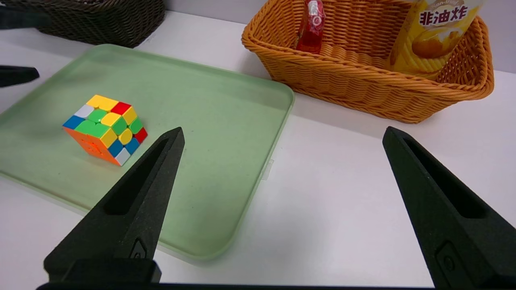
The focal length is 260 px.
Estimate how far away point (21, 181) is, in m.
0.313
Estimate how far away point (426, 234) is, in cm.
9.0
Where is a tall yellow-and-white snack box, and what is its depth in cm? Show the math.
Location: (433, 34)
Edges: (405, 17), (455, 46)
Span in pixels = sqrt((455 - 405)**2 + (46 - 17)**2) = 58 px
Real span ~ 6.4 cm
Depth = focal length * real span / span in pixels = 260 * 6.4 / 58 = 28.7 cm
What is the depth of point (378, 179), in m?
0.316
